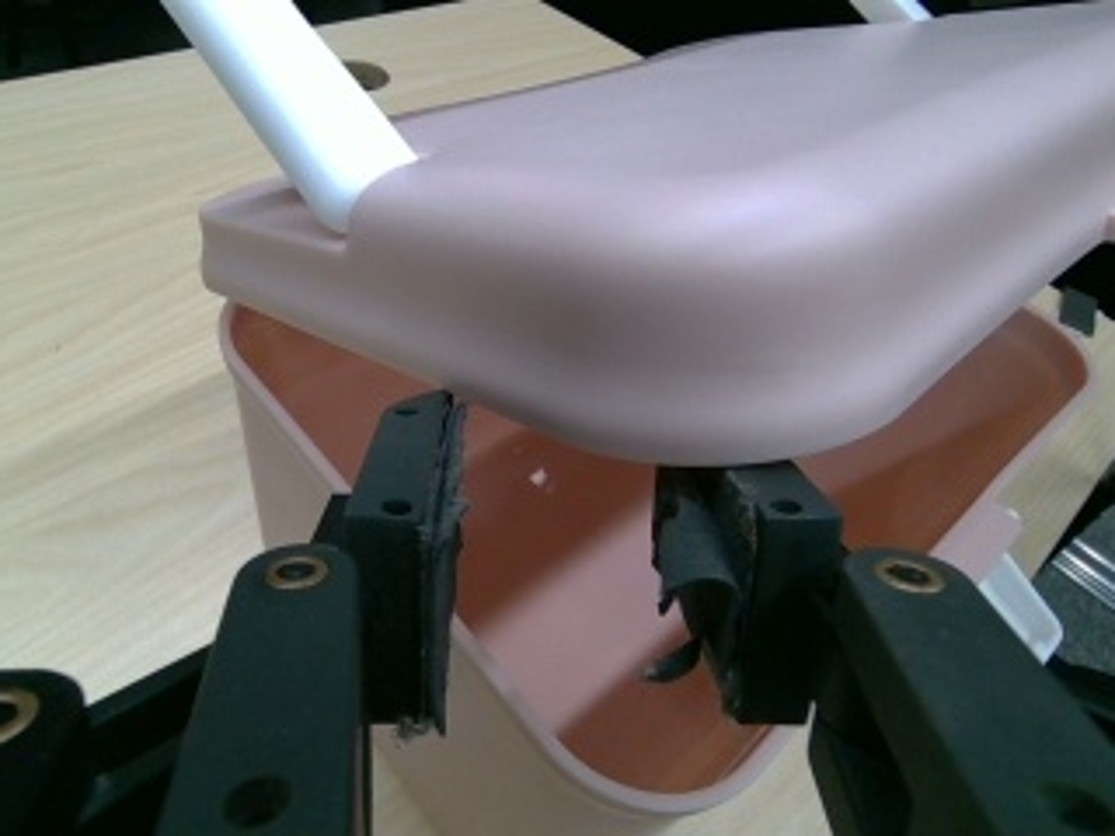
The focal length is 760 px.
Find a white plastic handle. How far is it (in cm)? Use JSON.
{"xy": [332, 141], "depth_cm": 11.8}
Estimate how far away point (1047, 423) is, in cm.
21.4
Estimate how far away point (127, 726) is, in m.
0.064
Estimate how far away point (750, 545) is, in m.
0.076
